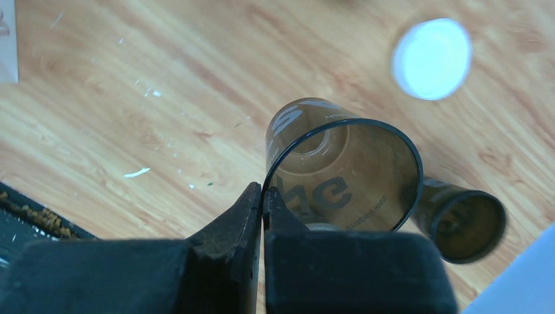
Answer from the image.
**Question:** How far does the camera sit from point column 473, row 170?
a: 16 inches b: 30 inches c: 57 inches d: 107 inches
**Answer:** a: 16 inches

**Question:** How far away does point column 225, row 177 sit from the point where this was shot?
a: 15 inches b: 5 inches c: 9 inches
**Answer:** a: 15 inches

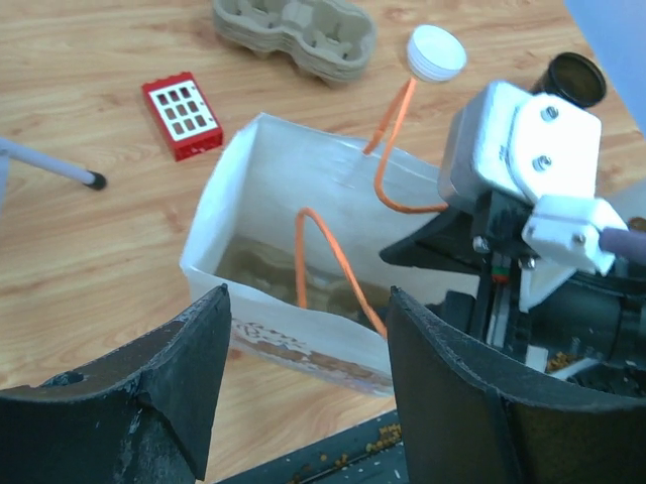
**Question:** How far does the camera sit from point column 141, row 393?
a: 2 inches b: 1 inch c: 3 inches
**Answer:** c: 3 inches

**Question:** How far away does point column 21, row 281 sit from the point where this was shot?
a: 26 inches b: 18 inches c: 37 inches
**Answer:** b: 18 inches

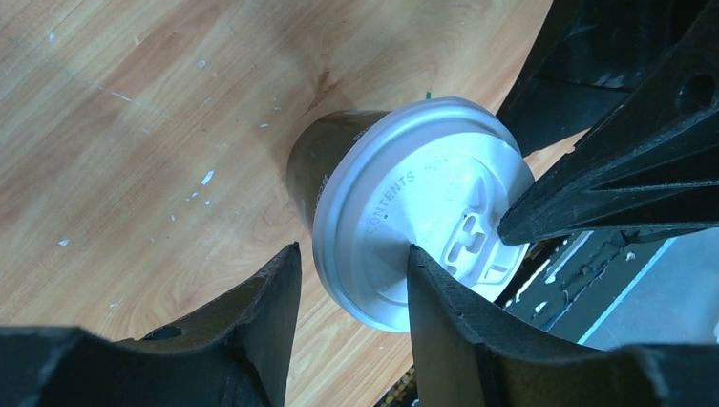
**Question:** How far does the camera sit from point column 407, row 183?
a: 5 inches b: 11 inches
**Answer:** a: 5 inches

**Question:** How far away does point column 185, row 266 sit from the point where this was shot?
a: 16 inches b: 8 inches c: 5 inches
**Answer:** b: 8 inches

